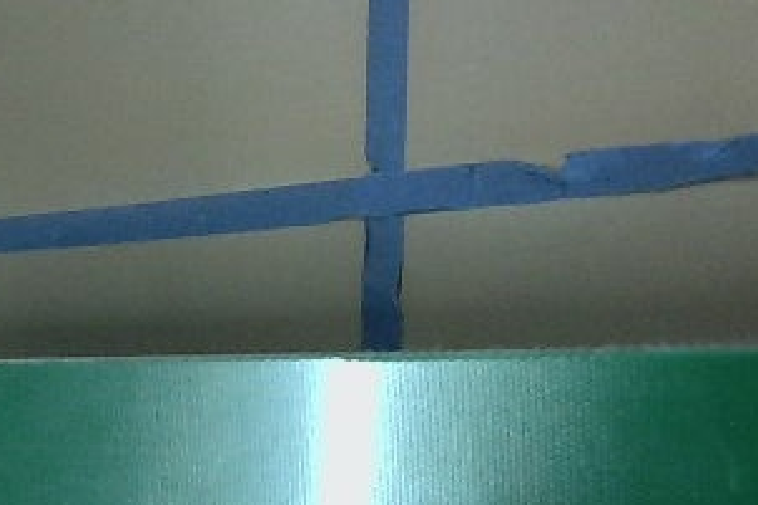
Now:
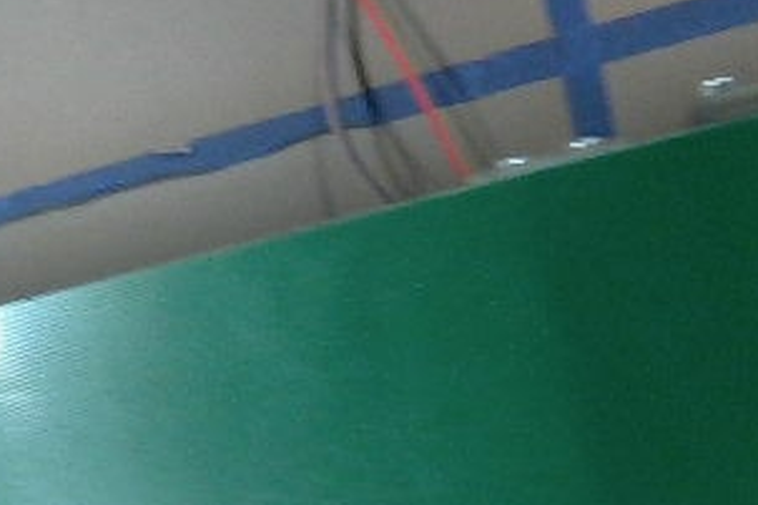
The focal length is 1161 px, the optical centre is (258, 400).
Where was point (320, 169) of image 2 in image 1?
out of view
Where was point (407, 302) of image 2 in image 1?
out of view
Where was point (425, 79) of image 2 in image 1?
out of view
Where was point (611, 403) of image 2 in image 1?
out of view
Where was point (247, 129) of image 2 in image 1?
out of view
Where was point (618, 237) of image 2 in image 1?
out of view
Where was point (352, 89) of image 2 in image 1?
out of view
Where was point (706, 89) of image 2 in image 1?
out of view
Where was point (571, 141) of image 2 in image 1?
out of view
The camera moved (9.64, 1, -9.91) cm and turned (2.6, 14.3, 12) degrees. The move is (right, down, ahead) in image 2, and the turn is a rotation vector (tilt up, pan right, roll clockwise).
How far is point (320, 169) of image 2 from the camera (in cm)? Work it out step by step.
In image 1: out of view, so can't triangulate
Estimated depth ~ 31.8 cm
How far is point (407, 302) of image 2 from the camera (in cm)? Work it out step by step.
In image 1: out of view, so can't triangulate
Estimated depth ~ 24.0 cm
